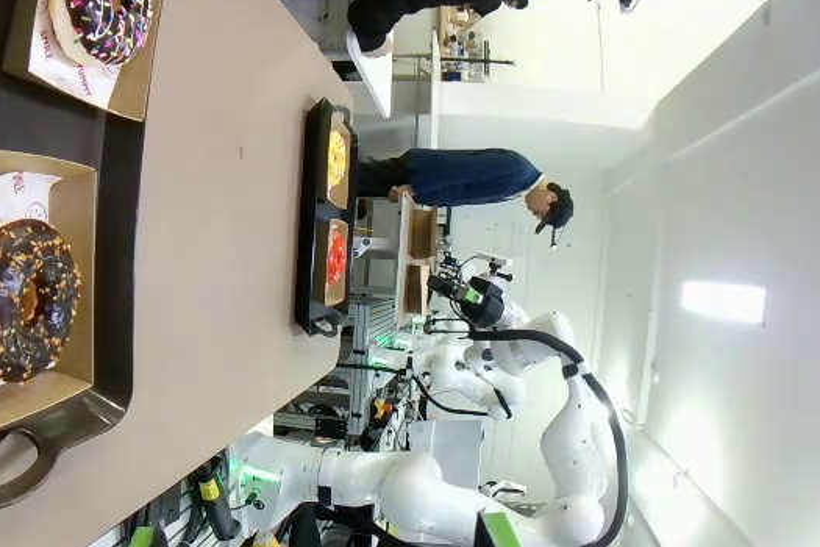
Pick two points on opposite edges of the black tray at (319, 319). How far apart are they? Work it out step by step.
Actual span ≈ 38.3 cm
Opposite edges: (319, 333), (334, 106)
Span in the image = √((334 - 319)² + (333 - 106)²) = 227 px
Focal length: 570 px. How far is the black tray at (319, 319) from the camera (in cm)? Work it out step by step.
Depth = focal length × actual span / span in the image = 570 × 38.3 / 227 = 96.2 cm
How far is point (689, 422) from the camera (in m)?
2.92
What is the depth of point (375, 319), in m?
2.99
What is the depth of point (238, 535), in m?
1.09
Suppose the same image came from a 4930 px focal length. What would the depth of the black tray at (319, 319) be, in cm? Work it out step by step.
Depth = focal length × actual span / span in the image = 4930 × 38.3 / 227 = 831.8 cm
